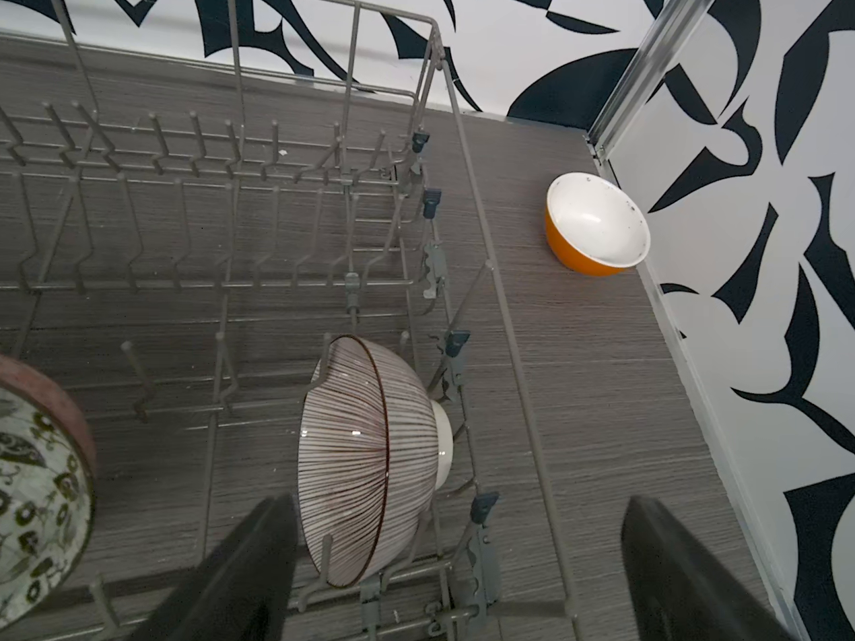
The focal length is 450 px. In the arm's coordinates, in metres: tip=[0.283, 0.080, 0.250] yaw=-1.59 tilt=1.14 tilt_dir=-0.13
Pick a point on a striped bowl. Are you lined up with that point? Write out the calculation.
Striped bowl: at (364, 454)
Where the gripper would land if lowered vertically: (379, 598)
Error right in the image ≈ -0.021 m
Error up in the image ≈ 0.056 m
Image right, in the arm's axes = (cos(yaw), sin(yaw)) = (cos(-1.59), sin(-1.59)) = (-0.019, -1.000)
Image up, in the arm's axes = (-sin(yaw), cos(yaw)) = (1.000, -0.019)
Move = error right × image right + error up × image up = -0.021 × (-0.019, -1.000) + 0.056 × (1.000, -0.019) = (0.056, 0.020) m
Goal = tip + move = (0.283, 0.080) + (0.056, 0.020) = (0.339, 0.100) m
Distance to move = √(0.056² + 0.020²) = 0.059 m
Lined up (within 0.02 m)? 0.059 ≥ 0.02, so no
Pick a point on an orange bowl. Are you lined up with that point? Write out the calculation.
Orange bowl: at (595, 227)
Where the gripper would land if lowered vertically: (379, 598)
Error right in the image ≈ 0.198 m
Error up in the image ≈ 0.322 m
Image right, in the arm's axes = (cos(yaw), sin(yaw)) = (cos(-1.59), sin(-1.59)) = (-0.019, -1.000)
Image up, in the arm's axes = (-sin(yaw), cos(yaw)) = (1.000, -0.019)
Move = error right × image right + error up × image up = 0.198 × (-0.019, -1.000) + 0.322 × (1.000, -0.019) = (0.318, -0.204) m
Goal = tip + move = (0.283, 0.080) + (0.318, -0.204) = (0.601, -0.124) m
Distance to move = √(0.318² + (-0.204)²) = 0.378 m
Lined up (within 0.02 m)? 0.378 ≥ 0.02, so no
